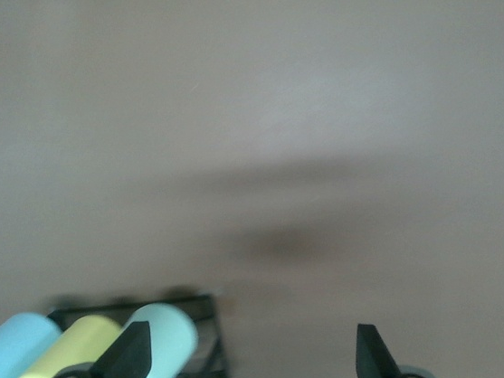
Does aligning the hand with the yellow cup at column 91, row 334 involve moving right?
No.
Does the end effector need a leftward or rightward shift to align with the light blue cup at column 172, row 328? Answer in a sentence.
The light blue cup at column 172, row 328 lies to the gripper's left.
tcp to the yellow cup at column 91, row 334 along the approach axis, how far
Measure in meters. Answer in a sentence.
Moving straight along its axis, the tool tip reaches the level of the yellow cup at column 91, row 334 after 0.186 m.
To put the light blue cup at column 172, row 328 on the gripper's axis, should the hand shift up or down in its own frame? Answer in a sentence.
For pointing at the light blue cup at column 172, row 328, the required vertical shift in the gripper's frame is down.
